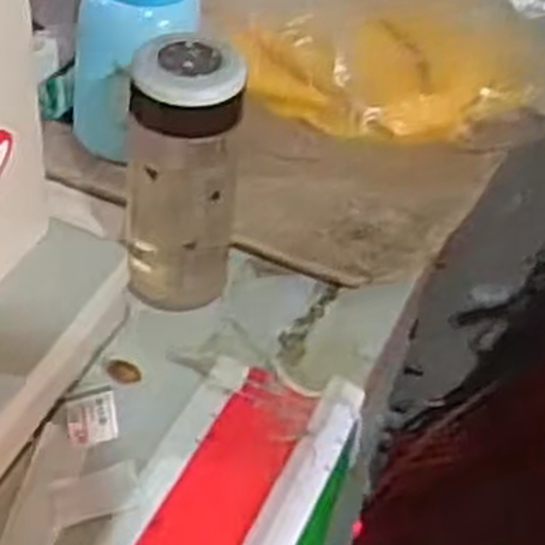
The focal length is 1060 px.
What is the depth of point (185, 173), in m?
0.600
